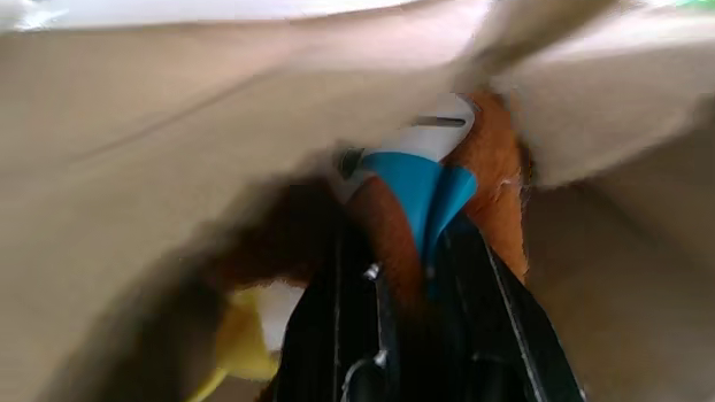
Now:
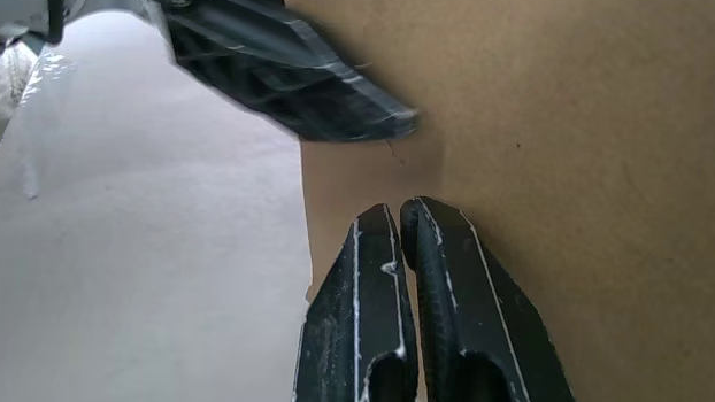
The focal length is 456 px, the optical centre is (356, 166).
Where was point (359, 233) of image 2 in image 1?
on the gripper
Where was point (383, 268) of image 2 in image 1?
on the gripper
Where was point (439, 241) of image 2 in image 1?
on the gripper
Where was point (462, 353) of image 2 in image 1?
on the gripper
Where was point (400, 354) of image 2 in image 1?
on the gripper
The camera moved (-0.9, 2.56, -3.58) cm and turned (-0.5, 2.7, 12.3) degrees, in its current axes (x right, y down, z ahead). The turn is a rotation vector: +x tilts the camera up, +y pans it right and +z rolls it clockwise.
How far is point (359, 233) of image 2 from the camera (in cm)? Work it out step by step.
Match in image 1: it moves with the camera, so can't triangulate
Estimated depth ≈ 7.9 cm
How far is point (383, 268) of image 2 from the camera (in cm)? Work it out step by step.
Match in image 1: it moves with the camera, so can't triangulate
Estimated depth ≈ 7.0 cm
